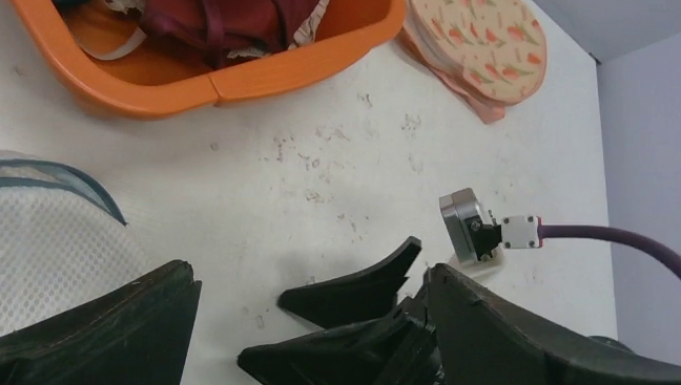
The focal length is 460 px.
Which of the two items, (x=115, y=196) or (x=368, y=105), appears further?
(x=368, y=105)

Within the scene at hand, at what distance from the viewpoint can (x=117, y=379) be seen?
0.296ft

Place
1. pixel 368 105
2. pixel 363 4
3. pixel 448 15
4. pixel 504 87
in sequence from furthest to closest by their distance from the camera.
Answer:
pixel 504 87, pixel 448 15, pixel 368 105, pixel 363 4

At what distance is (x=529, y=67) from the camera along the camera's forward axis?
65.8 centimetres

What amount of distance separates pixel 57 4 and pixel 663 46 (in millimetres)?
1014

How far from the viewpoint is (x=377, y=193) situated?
46.7cm

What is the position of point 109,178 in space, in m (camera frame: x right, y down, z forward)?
(-0.159, -0.009, 0.308)

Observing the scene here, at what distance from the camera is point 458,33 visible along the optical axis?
0.58 metres

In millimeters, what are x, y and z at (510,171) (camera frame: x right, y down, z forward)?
(235, -28, 638)

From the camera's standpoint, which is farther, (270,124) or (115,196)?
(270,124)

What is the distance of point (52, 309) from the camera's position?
244 millimetres

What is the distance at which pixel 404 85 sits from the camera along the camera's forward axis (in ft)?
1.74

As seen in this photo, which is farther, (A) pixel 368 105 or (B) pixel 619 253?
(B) pixel 619 253

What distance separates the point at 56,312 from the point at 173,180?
0.12 meters

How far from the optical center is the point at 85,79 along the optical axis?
210 millimetres

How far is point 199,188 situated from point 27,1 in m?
0.17

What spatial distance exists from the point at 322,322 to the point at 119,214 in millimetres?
174

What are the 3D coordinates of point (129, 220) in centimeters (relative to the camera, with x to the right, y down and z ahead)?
(-14.6, 2.0, 30.9)

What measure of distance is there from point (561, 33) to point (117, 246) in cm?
85.1

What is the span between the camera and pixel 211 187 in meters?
0.35

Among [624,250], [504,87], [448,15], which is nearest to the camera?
[448,15]

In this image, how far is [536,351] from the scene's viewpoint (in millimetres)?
76

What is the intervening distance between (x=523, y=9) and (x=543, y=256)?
35.6 centimetres
